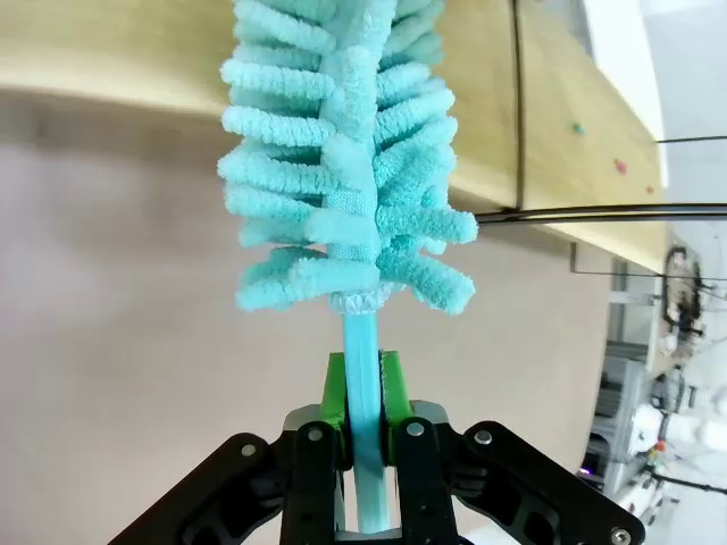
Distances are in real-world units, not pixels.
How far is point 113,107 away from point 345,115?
89mm

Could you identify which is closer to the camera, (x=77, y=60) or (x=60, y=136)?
(x=77, y=60)

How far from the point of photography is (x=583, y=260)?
639 mm

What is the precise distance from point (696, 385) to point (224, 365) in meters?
2.730

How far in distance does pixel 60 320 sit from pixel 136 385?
0.073 m

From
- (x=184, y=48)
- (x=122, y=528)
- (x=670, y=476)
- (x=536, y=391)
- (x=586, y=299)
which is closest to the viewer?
(x=184, y=48)

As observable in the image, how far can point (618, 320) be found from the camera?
2756 millimetres

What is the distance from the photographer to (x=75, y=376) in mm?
233

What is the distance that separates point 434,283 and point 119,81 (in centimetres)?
12.2

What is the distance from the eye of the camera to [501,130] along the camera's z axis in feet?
0.762

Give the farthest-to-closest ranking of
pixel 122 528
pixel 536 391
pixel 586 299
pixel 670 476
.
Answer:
pixel 670 476
pixel 586 299
pixel 536 391
pixel 122 528

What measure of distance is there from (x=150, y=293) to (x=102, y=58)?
0.629ft

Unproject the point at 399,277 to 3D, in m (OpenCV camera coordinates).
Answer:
(0.009, 0.000, 0.108)

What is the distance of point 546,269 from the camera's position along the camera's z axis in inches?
22.17

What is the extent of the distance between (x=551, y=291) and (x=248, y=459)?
571 mm

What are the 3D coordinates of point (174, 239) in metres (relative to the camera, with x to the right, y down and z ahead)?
(-0.137, -0.028, 0.273)

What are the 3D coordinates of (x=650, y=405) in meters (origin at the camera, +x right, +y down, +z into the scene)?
(1.279, 0.572, 1.478)

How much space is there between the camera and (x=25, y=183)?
20.5 centimetres

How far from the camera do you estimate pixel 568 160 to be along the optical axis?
0.946 feet

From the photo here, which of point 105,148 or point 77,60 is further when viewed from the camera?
point 105,148

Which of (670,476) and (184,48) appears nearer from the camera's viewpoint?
(184,48)

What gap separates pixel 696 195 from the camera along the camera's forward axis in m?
2.247

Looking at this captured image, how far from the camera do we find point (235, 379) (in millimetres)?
307
